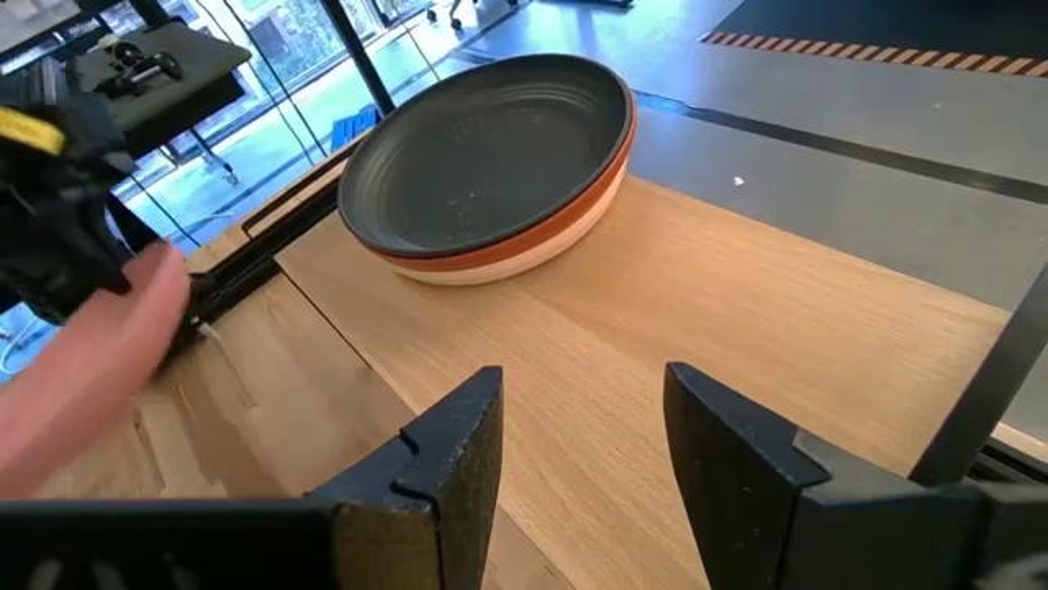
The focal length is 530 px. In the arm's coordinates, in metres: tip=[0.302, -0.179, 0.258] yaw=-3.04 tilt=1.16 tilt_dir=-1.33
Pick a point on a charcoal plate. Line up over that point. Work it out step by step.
Charcoal plate: at (482, 156)
Where the gripper would land: (663, 573)
Error right in the image ~ -0.077 m
Error up in the image ~ 0.269 m
Image right, in the arm's axes = (cos(yaw), sin(yaw)) = (cos(-3.04), sin(-3.04)) = (-0.995, -0.101)
Image up, in the arm's axes = (-sin(yaw), cos(yaw)) = (0.101, -0.995)
Move = error right * image right + error up * image up = -0.077 * (-0.995, -0.101) + 0.269 * (0.101, -0.995) = (0.104, -0.260) m
Target = tip + move = (0.302, -0.179) + (0.104, -0.260) = (0.406, -0.439) m
Distance to move = sqrt(0.104**2 + (-0.260)**2) = 0.280 m
Lined up already (within 0.02 m)? 0.280 >= 0.02, so no
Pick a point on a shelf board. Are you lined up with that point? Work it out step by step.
Shelf board: at (688, 312)
Where the gripper would land: (663, 573)
Error right in the image ~ 0.032 m
Error up in the image ~ 0.116 m
Image right, in the arm's axes = (cos(yaw), sin(yaw)) = (cos(-3.04), sin(-3.04)) = (-0.995, -0.101)
Image up, in the arm's axes = (-sin(yaw), cos(yaw)) = (0.101, -0.995)
Move = error right * image right + error up * image up = 0.032 * (-0.995, -0.101) + 0.116 * (0.101, -0.995) = (-0.020, -0.119) m
Target = tip + move = (0.302, -0.179) + (-0.020, -0.119) = (0.282, -0.298) m
Distance to move = sqrt((-0.020)**2 + (-0.119)**2) = 0.121 m
Lined up (within 0.02 m)? 0.121 >= 0.02, so no
